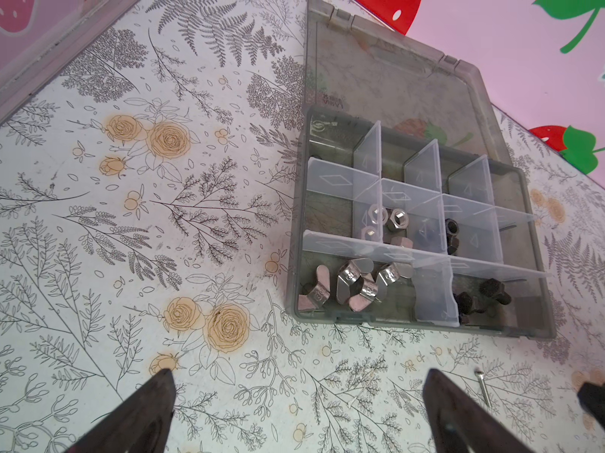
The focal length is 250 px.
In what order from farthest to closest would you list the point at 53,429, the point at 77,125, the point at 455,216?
the point at 455,216 > the point at 77,125 > the point at 53,429

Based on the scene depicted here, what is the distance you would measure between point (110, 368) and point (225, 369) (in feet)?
0.281

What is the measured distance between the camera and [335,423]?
226 millimetres

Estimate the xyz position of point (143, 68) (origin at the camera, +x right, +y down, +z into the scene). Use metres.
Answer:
(-0.166, -0.154, 0.272)

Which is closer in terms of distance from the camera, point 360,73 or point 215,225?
point 215,225

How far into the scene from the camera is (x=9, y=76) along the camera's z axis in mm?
233

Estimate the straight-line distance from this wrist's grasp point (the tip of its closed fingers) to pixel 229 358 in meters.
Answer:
0.149

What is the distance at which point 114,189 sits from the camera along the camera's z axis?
9.07 inches

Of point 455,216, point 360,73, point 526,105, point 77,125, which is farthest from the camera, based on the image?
point 526,105

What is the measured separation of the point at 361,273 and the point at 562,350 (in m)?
0.308

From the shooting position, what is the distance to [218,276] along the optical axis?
234 millimetres

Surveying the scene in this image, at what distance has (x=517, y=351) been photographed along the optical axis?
30.6cm

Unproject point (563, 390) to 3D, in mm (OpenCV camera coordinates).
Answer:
(325, 191, 309)

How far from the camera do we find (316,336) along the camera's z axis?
0.243 metres

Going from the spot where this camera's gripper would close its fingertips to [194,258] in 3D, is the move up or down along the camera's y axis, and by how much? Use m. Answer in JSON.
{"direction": "up", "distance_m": 0.026}

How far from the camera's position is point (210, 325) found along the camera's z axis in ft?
0.723

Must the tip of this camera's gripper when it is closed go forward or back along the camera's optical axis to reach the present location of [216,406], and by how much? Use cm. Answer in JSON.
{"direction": "forward", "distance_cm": 11.1}

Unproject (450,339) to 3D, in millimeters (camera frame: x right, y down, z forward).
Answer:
(167, 120, 283)

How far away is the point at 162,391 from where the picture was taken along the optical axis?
0.077 meters

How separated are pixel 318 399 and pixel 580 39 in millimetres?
558

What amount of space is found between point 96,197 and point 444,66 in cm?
50.1

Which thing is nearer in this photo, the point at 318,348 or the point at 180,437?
the point at 180,437

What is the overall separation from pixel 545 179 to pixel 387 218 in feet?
1.082

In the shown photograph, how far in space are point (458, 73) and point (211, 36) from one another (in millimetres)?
384

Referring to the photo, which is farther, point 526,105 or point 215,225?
point 526,105

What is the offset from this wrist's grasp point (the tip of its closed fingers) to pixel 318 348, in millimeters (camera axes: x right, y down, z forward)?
(15, 57, 147)

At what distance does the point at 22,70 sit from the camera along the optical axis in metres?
0.237
